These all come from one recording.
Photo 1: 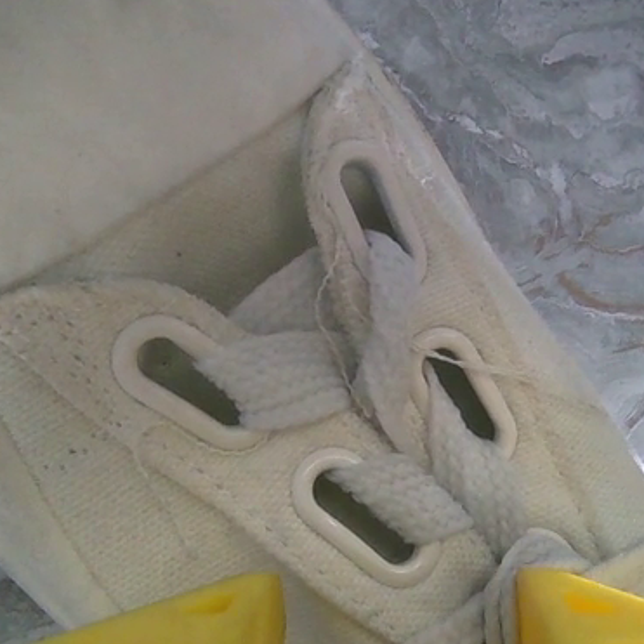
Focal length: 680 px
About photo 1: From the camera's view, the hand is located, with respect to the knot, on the left.
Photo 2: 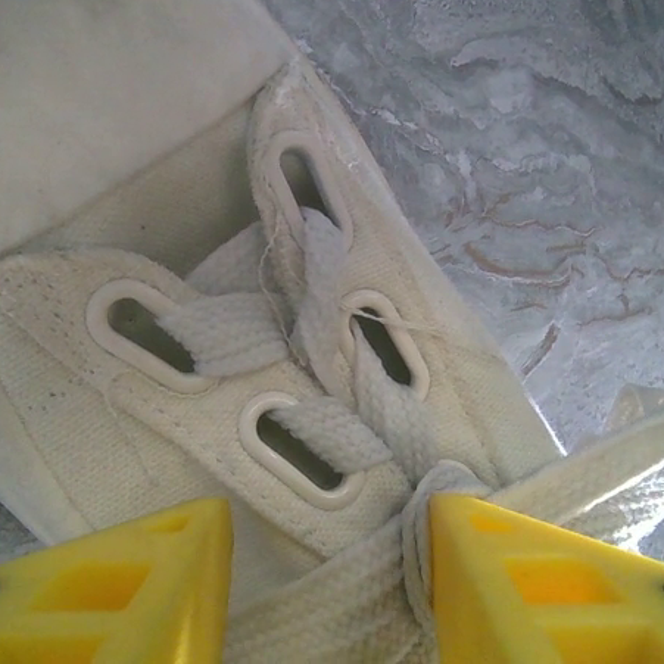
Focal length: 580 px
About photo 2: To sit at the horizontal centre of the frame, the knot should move left.
